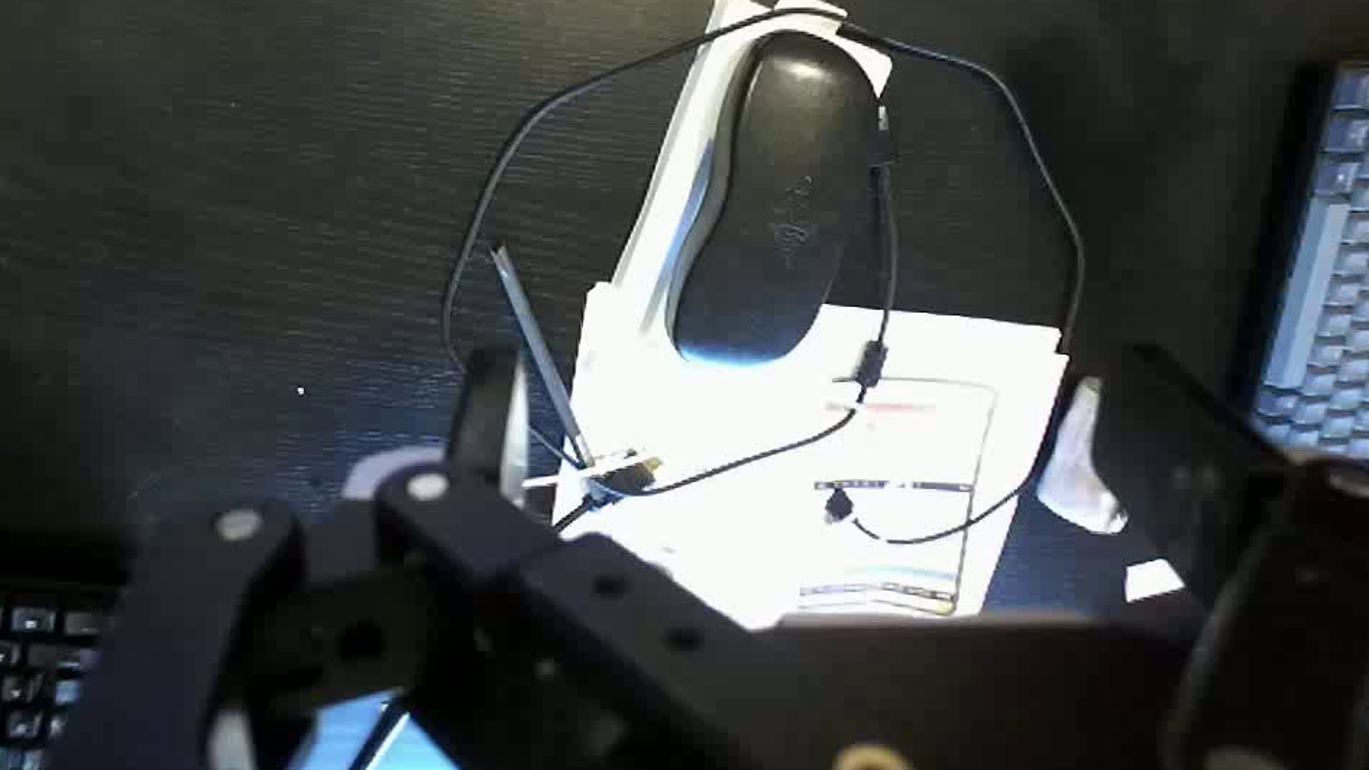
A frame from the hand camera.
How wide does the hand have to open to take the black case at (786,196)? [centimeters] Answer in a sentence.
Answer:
Measured across, the black case at (786,196) comes to 7.3cm.
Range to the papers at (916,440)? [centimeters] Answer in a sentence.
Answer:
The estimated depth of the papers at (916,440) from the camera is 61.9cm.
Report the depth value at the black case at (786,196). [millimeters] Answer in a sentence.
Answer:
The black case at (786,196) sits 496mm from the camera.
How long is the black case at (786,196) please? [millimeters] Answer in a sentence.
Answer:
In the real world, the longest dimension of the black case at (786,196) is about 157mm.
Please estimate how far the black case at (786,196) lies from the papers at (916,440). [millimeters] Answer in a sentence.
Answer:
A straight line from the black case at (786,196) to the papers at (916,440) would be 204mm long.
